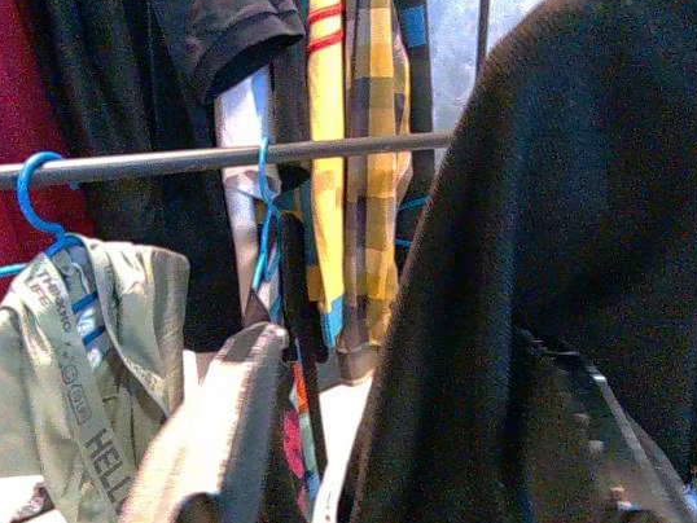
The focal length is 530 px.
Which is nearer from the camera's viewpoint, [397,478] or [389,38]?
[397,478]

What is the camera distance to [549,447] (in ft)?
0.262

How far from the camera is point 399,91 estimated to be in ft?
1.965

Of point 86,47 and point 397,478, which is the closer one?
point 397,478

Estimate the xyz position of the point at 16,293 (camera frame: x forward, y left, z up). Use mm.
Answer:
(371, 232, -22)

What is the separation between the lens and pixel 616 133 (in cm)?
9.0

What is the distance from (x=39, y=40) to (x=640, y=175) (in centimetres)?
59.0

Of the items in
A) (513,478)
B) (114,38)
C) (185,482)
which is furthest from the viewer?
(114,38)

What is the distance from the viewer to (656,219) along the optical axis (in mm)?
95

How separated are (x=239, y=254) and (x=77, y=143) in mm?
195

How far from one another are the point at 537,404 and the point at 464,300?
20 millimetres

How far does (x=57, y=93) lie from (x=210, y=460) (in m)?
0.577

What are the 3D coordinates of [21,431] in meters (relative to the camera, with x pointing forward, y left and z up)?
(0.356, 0.220, -0.115)

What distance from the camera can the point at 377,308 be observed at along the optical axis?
0.642 meters

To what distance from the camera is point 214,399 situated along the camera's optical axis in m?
0.076

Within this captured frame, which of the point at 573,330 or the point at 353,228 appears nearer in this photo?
the point at 573,330

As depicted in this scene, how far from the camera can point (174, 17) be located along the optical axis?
0.481 m

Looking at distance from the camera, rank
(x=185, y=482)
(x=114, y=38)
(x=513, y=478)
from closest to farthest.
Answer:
1. (x=185, y=482)
2. (x=513, y=478)
3. (x=114, y=38)

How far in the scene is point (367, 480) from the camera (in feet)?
0.310

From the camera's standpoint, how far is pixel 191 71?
0.491 meters

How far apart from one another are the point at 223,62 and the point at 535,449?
0.454 meters

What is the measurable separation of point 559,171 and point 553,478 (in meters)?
0.049

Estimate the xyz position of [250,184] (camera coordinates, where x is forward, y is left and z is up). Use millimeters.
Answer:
(540, 99, 78)
